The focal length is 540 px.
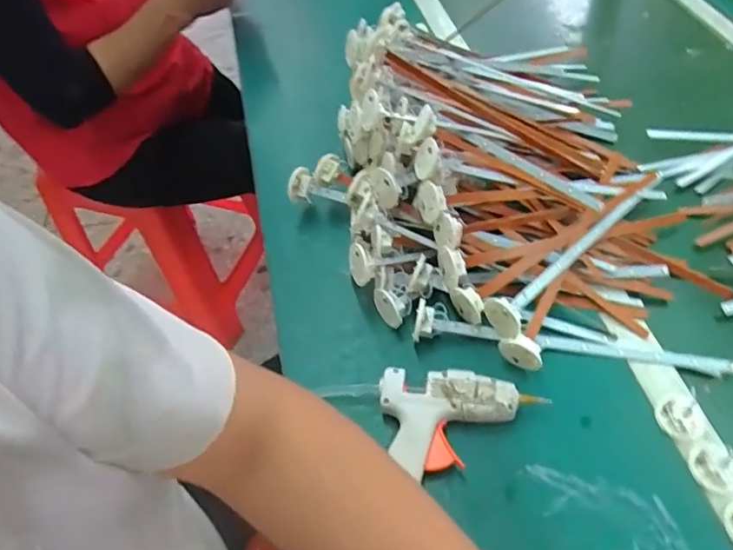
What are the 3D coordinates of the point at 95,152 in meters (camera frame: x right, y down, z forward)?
(-0.431, -0.200, 0.923)

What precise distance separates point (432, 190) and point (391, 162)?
0.079 meters

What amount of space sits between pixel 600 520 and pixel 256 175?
2.218 feet

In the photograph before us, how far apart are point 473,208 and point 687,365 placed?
249 millimetres

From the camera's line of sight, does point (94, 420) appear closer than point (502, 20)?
Yes

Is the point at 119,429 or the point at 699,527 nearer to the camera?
the point at 119,429

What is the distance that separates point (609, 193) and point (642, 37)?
0.496 m

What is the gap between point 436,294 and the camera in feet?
1.673

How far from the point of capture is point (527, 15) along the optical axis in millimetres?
1002

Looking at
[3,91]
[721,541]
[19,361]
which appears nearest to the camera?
[19,361]

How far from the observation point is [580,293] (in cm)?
51.1

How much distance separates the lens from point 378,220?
0.511 meters

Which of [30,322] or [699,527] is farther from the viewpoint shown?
[699,527]

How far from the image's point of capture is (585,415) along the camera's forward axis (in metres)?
0.446

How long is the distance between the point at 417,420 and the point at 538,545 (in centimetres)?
12.5

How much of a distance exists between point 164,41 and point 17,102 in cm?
23.0

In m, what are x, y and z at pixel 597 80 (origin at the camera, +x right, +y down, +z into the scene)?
(0.337, -0.283, 0.742)

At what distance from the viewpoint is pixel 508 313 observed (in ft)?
1.488

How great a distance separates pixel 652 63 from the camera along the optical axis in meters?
0.811

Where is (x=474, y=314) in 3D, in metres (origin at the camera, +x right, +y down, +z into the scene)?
(0.101, 0.035, 0.486)

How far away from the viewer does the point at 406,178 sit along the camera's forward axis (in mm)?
542

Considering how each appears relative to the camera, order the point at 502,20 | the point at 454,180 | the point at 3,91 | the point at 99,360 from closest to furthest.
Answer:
1. the point at 99,360
2. the point at 454,180
3. the point at 3,91
4. the point at 502,20

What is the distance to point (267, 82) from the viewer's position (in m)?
0.868
